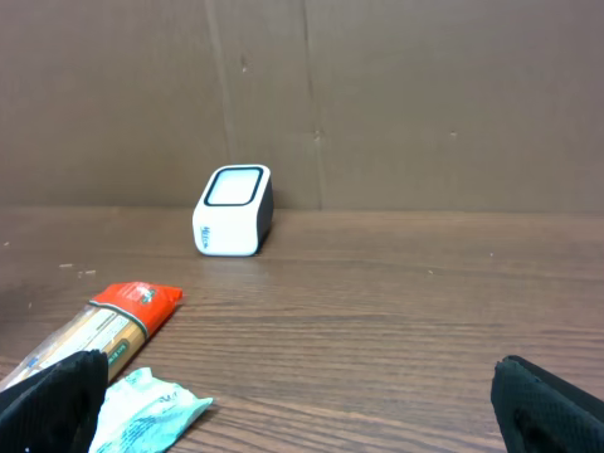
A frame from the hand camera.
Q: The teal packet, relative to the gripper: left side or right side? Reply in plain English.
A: My answer: left.
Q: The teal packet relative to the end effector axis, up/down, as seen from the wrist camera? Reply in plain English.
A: I'd say 0.170 m down.
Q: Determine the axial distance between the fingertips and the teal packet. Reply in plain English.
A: Approximately 0.138 m.
